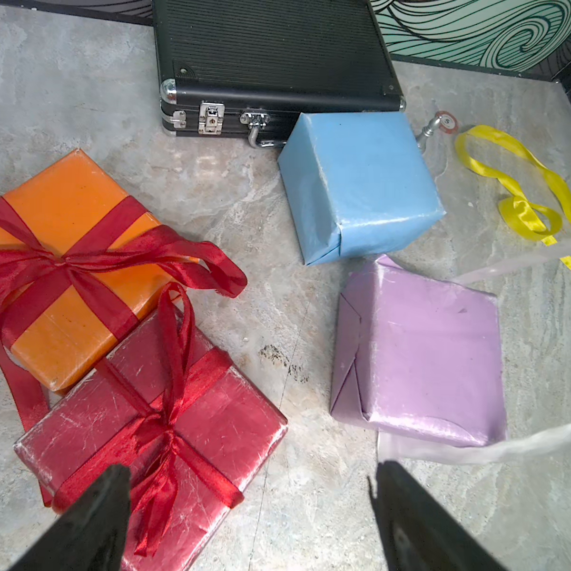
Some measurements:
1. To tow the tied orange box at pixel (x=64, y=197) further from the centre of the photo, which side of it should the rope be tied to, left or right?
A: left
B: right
A
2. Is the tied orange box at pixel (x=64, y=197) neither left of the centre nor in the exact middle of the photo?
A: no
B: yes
A
